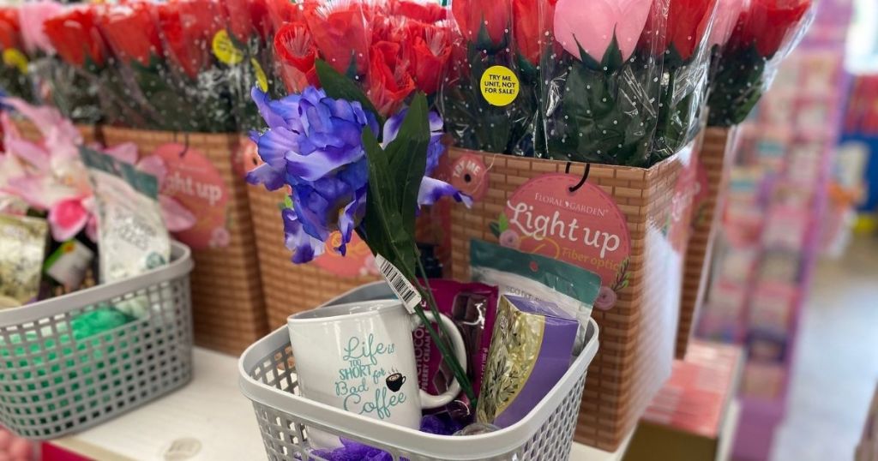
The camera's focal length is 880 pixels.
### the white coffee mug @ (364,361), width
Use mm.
120mm

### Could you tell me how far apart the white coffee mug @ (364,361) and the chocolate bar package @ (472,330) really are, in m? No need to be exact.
0.12m

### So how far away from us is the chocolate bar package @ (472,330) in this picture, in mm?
691mm

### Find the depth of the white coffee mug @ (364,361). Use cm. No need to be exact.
60cm

